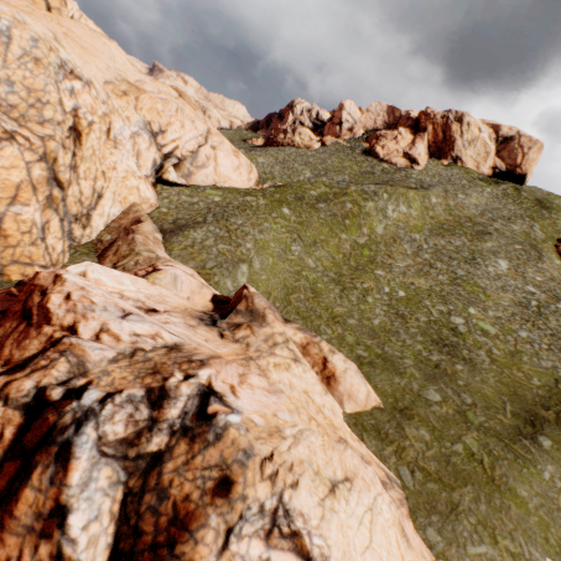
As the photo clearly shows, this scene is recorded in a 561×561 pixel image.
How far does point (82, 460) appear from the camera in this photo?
10.3 metres

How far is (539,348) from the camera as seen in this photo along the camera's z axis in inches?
1333

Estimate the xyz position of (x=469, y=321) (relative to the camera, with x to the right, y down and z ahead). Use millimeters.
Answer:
(17671, 3805, 36072)

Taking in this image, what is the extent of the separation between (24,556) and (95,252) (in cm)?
2369

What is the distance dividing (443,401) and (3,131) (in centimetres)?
2983

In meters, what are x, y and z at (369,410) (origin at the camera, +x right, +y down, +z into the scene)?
(5.20, 7.52, 22.63)

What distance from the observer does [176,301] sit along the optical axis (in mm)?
24708

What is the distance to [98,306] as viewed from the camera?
49.1 feet

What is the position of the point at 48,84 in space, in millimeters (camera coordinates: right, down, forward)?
(-13609, -11545, 24122)

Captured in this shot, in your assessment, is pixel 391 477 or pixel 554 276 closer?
pixel 391 477

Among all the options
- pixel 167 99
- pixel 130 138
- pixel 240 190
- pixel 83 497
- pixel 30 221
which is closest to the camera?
pixel 83 497

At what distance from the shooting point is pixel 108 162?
31990mm

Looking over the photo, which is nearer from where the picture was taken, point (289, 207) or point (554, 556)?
point (554, 556)

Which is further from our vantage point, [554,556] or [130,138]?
[130,138]

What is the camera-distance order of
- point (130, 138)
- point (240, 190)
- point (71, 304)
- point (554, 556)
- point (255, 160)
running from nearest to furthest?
1. point (71, 304)
2. point (554, 556)
3. point (130, 138)
4. point (240, 190)
5. point (255, 160)

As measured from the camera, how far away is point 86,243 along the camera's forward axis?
3105cm

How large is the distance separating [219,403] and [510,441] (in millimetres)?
19010

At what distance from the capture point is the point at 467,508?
17303 millimetres

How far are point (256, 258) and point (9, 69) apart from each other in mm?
19528

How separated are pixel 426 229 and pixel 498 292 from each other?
12.9 m

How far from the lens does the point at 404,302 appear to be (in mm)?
37053

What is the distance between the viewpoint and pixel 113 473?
1077cm

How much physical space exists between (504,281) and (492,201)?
29544 millimetres
